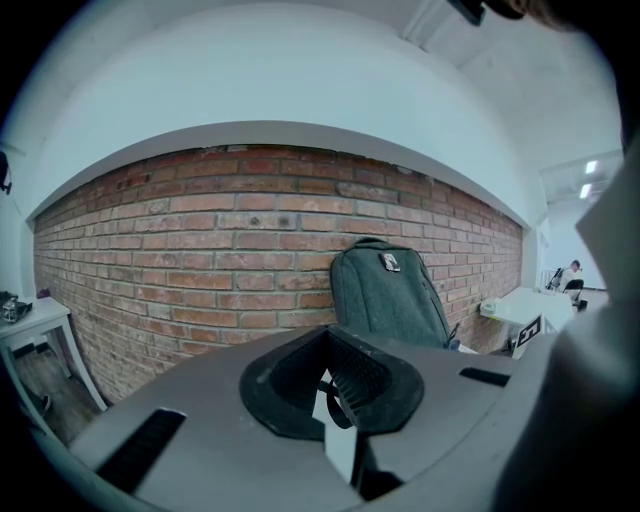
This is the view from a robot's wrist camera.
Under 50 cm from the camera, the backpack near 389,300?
yes
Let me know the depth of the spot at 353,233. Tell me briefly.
46.7 cm or so.
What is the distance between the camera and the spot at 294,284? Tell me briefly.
Roughly 42.8 cm from the viewpoint.
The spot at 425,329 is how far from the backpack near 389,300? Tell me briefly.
Roughly 9.2 cm in a straight line.
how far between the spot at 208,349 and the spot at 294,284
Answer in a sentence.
The distance is about 36.6 cm.
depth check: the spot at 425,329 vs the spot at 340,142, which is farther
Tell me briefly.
The spot at 340,142, by depth.
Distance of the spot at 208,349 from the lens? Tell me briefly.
Looks like 37.0 cm.
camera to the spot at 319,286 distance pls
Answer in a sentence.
It's 44.2 cm away.
